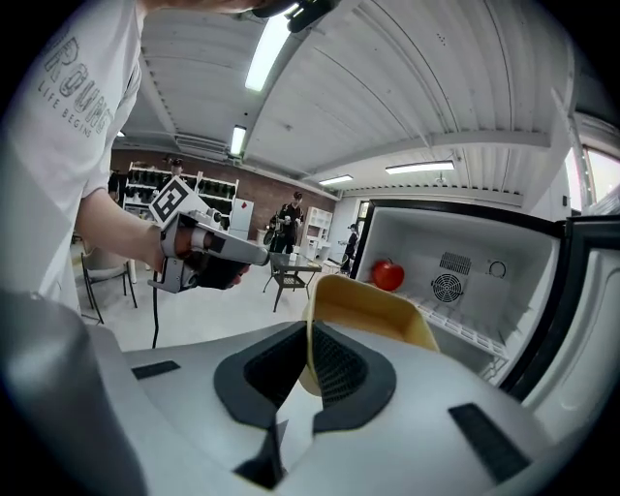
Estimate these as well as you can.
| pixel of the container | x=373, y=308 |
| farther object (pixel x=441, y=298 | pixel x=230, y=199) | pixel x=230, y=199 |
